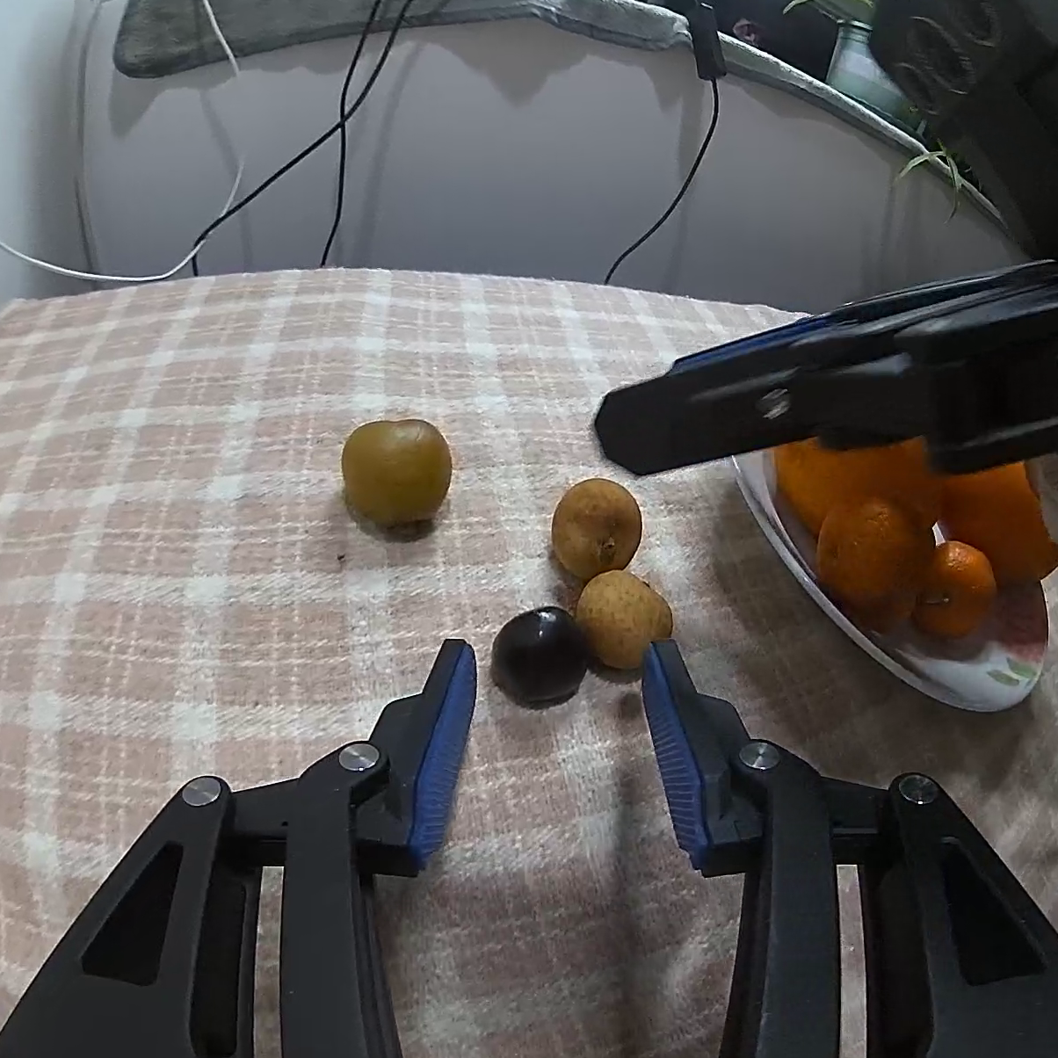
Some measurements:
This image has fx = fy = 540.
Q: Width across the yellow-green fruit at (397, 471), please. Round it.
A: 0.03 metres.
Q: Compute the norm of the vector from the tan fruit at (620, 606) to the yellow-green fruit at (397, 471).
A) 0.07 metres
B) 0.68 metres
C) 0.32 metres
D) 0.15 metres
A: A
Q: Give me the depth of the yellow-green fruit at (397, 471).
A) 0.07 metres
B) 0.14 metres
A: B
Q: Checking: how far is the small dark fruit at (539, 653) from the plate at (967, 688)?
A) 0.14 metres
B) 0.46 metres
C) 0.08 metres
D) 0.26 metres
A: A
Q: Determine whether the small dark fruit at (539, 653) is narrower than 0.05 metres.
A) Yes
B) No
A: A
